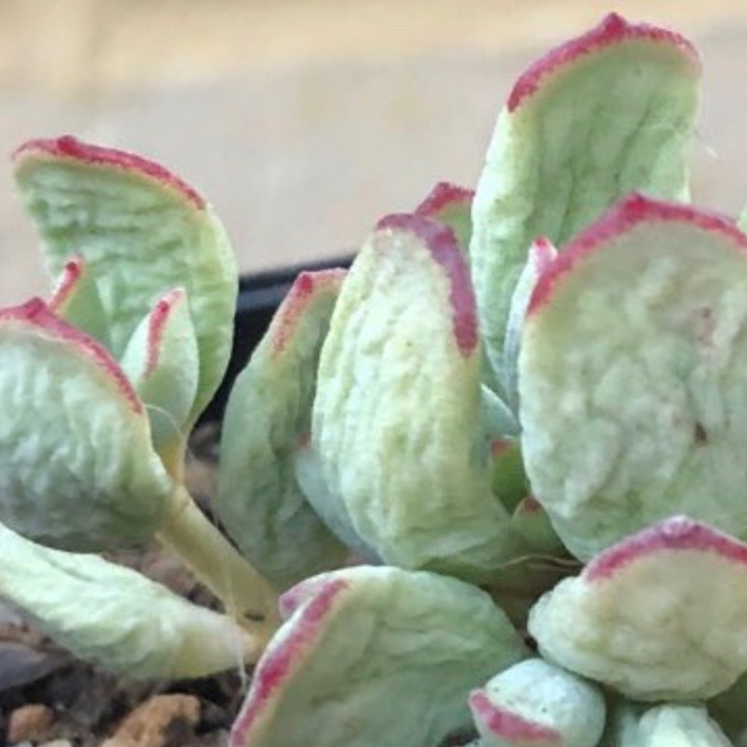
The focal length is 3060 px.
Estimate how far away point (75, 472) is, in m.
0.23
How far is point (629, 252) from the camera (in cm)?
20.8
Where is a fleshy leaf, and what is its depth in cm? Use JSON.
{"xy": [652, 378], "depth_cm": 21.4}
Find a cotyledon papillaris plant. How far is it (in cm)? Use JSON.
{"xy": [575, 536], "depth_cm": 22.5}
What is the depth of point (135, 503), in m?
0.23
